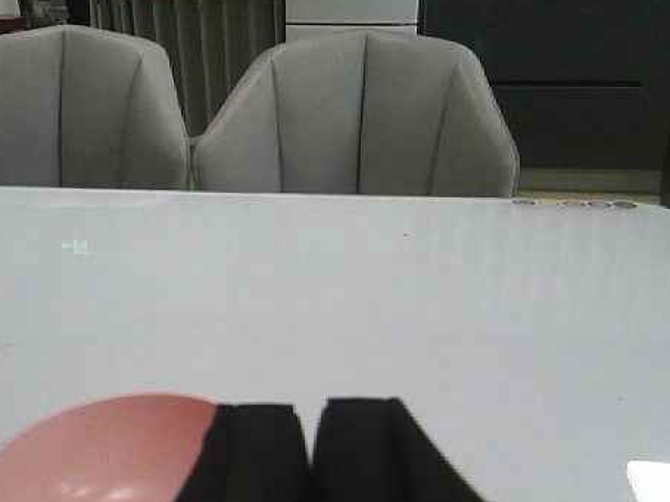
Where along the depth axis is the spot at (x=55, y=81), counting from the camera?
1194 millimetres
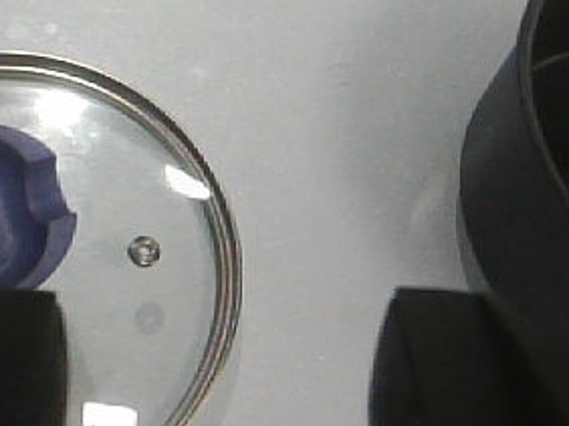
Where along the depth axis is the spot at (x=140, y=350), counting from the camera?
343 millimetres
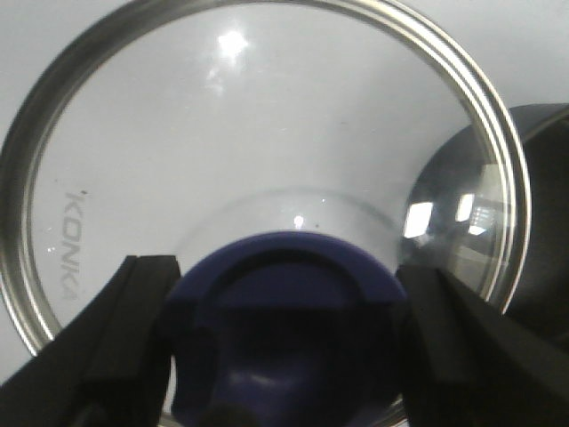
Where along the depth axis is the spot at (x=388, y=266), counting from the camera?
284 millimetres
